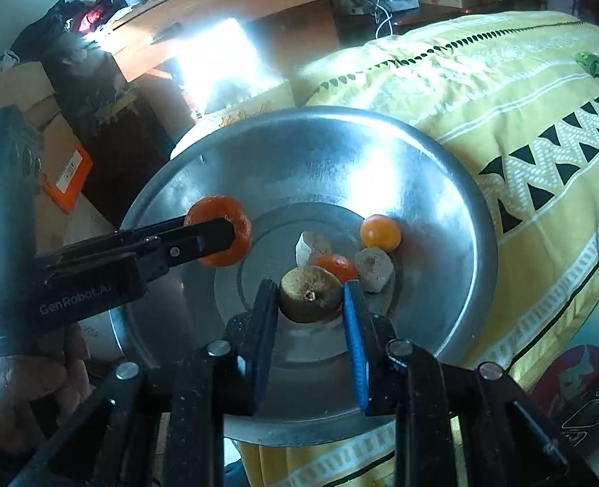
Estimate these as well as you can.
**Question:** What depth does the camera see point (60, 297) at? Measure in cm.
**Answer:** Its depth is about 8.6 cm.

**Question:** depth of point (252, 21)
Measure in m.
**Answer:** About 0.756 m from the camera.

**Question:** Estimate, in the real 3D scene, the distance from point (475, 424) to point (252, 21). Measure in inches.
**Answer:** 40.8 in

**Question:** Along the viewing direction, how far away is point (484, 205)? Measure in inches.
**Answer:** It's roughly 7.3 in from the lens.

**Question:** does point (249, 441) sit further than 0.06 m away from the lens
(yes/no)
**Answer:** yes

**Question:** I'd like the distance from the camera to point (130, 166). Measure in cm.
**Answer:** It's 105.5 cm away.

